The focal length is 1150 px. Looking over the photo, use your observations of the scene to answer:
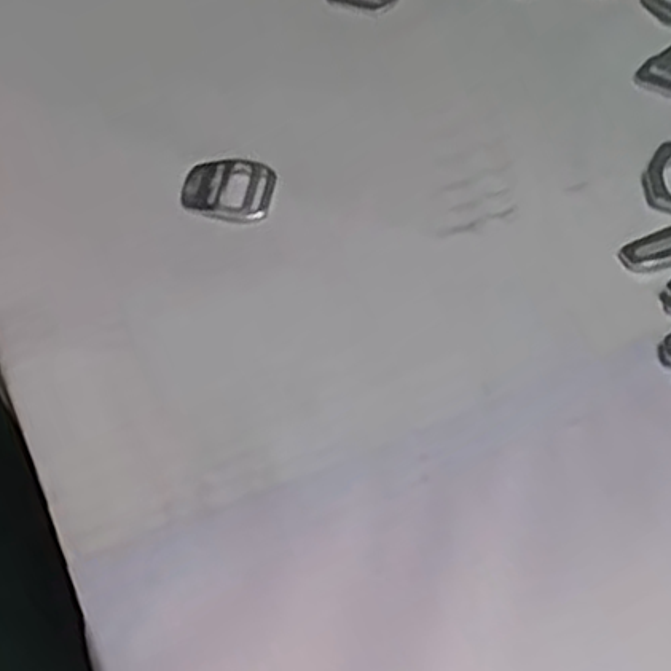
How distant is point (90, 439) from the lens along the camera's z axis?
42.3 cm

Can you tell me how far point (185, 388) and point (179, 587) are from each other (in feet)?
0.294

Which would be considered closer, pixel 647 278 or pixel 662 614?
pixel 662 614

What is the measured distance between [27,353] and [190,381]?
6.4 centimetres

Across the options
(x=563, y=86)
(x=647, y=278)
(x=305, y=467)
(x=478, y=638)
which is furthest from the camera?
(x=563, y=86)

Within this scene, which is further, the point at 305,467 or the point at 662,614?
the point at 305,467

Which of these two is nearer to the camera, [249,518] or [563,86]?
[249,518]

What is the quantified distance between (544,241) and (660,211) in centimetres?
5.1

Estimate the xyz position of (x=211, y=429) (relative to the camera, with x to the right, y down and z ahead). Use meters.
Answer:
(-0.046, 0.035, 0.427)

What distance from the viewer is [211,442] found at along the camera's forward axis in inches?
16.65

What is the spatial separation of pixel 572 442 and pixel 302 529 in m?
0.101

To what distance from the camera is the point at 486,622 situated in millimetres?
365

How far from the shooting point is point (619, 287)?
45.2 cm

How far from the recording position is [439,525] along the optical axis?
387 millimetres

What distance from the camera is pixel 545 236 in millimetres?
474

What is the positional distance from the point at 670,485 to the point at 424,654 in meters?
0.106

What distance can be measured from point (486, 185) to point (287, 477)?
163 millimetres

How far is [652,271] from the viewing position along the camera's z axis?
17.92 inches

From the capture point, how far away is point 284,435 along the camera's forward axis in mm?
422

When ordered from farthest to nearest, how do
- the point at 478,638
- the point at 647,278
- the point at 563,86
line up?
the point at 563,86, the point at 647,278, the point at 478,638

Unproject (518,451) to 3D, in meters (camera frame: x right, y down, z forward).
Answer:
(0.065, 0.041, 0.406)

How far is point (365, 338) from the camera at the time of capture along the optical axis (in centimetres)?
44.8

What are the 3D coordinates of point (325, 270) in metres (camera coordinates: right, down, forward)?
(-0.004, -0.027, 0.476)
